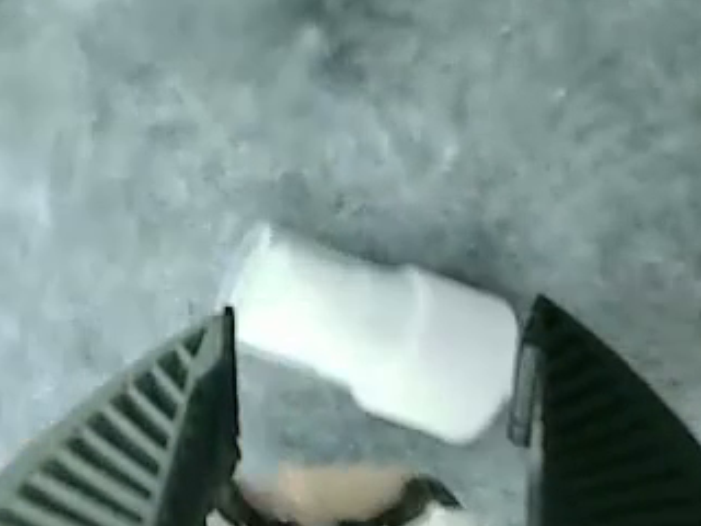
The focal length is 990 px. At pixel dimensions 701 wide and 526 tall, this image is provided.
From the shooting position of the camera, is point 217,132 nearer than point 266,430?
Yes

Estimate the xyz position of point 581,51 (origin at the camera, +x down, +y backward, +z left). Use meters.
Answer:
(-0.025, -0.116, -0.027)

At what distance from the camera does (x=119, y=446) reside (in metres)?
0.104

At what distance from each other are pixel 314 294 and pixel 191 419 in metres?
0.036

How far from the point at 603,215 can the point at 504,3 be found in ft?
0.136

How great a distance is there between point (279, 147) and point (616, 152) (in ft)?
0.144

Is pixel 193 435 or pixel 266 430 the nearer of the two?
pixel 193 435

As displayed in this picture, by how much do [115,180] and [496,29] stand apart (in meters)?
0.057

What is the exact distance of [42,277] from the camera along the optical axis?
15.6 centimetres

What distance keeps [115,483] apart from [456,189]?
0.062 metres

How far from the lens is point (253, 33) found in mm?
116

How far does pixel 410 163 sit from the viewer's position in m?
0.133

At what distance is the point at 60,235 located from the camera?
0.148 metres

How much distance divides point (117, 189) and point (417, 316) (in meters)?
0.046

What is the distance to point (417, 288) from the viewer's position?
145mm

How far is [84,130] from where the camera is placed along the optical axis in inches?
5.11

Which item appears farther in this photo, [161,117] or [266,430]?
[266,430]

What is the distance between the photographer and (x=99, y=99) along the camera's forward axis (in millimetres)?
125

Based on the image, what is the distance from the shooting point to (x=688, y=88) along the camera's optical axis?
0.120 m

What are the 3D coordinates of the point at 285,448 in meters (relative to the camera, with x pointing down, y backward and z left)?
(0.035, -0.191, 0.012)

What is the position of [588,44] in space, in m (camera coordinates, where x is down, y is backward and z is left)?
(-0.025, -0.115, -0.027)
